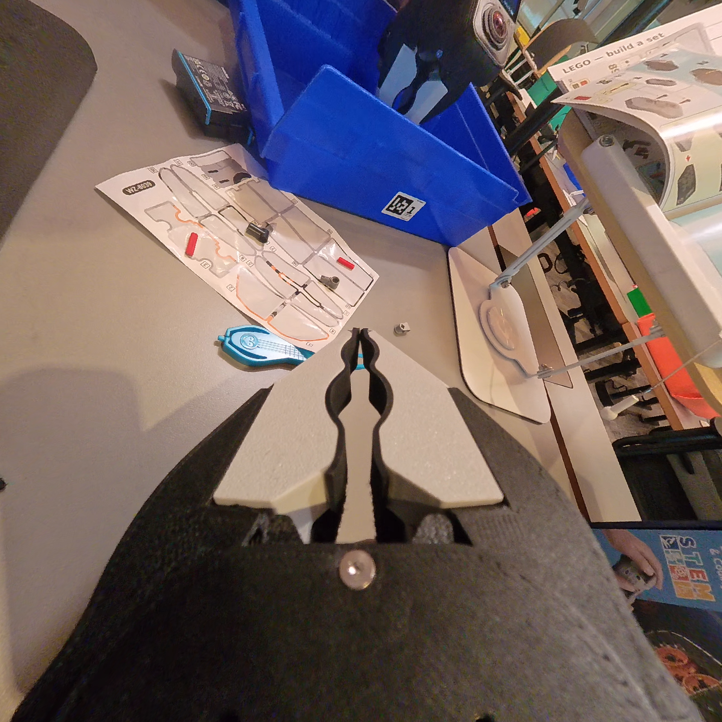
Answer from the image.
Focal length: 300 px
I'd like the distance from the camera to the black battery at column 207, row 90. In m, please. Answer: About 0.234 m.
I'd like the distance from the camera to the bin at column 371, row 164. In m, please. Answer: About 0.258 m.
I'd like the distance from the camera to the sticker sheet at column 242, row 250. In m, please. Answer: About 0.221 m.
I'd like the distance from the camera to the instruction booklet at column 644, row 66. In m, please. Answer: About 0.280 m.
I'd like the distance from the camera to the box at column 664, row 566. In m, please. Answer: About 0.271 m.
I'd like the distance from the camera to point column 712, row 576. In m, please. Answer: About 0.247 m.
